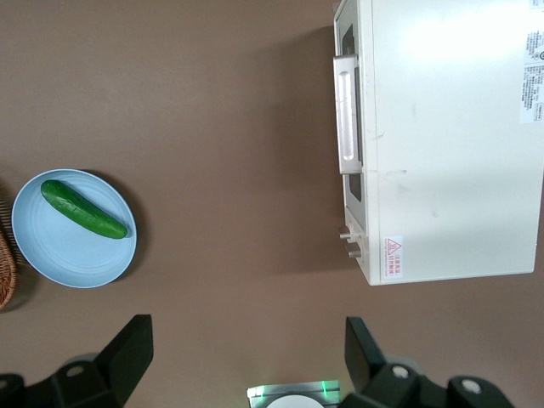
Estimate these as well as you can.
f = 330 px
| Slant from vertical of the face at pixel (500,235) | 89° |
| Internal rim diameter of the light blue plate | 20.2 cm |
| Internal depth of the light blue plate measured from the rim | 1.7 cm |
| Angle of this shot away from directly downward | 14° |
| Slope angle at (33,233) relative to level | 18° |
